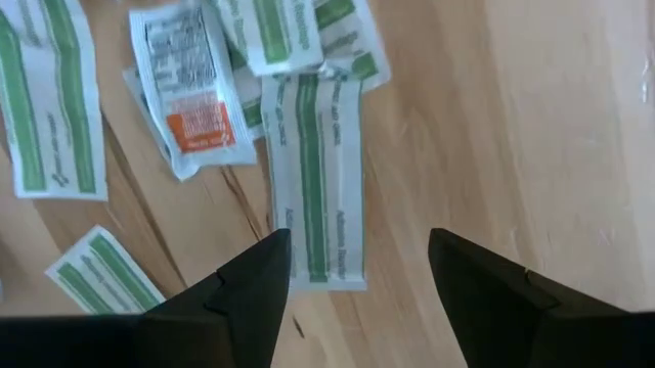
What's the minimum gripper opening that fits around the white packet near (310, 105)?

3.3 centimetres

What's the end-to-end length of the white packet near (310, 105)?

8.0 centimetres

Guess how far the green strip near (18, 112) is from the lens.

12.0 centimetres

